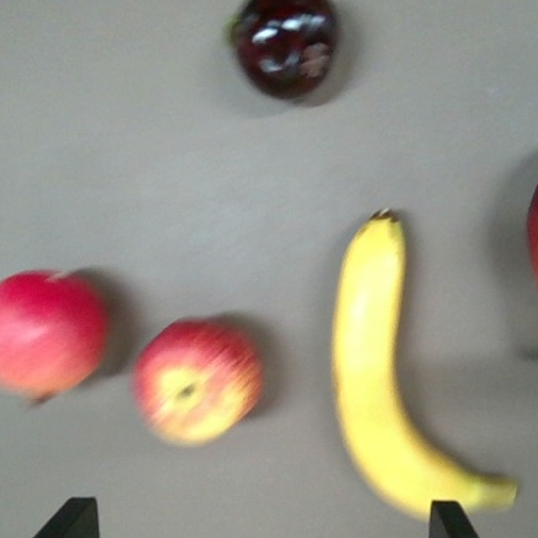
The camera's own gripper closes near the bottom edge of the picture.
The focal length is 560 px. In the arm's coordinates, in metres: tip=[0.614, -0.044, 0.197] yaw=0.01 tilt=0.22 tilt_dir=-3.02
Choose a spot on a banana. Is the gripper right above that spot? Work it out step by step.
Banana: at (367, 377)
Spot straight below the gripper: (344, 390)
Error right in the picture ≈ 0.013 m
Error up in the picture ≈ 0.009 m
Picture right, in the arm's axes = (cos(yaw), sin(yaw)) = (cos(0.01), sin(0.01)) = (1.000, 0.010)
Picture up, in the arm's axes = (-sin(yaw), cos(yaw)) = (-0.010, 1.000)
Move = error right × picture right + error up × picture up = 0.013 × (1.000, 0.010) + 0.009 × (-0.010, 1.000) = (0.013, 0.009) m
New position = tip + move = (0.614, -0.044) + (0.013, 0.009) = (0.627, -0.035) m
Length of the move = √(0.013² + 0.009²) = 0.016 m
Lined up (within 0.02 m)? 0.016 < 0.02, so yes
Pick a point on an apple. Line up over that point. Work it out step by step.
Apple: at (196, 380)
Spot straight below the gripper: (344, 390)
Error right in the picture ≈ -0.080 m
Error up in the picture ≈ 0.011 m
Picture right, in the arm's axes = (cos(yaw), sin(yaw)) = (cos(0.01), sin(0.01)) = (1.000, 0.010)
Picture up, in the arm's axes = (-sin(yaw), cos(yaw)) = (-0.010, 1.000)
Move = error right × picture right + error up × picture up = -0.080 × (1.000, 0.010) + 0.011 × (-0.010, 1.000) = (-0.080, 0.010) m
New position = tip + move = (0.614, -0.044) + (-0.080, 0.010) = (0.534, -0.034) m
Length of the move = √((-0.080)² + 0.010²) = 0.081 m
Lined up already (within 0.02 m)? 0.081 ≥ 0.02, so no
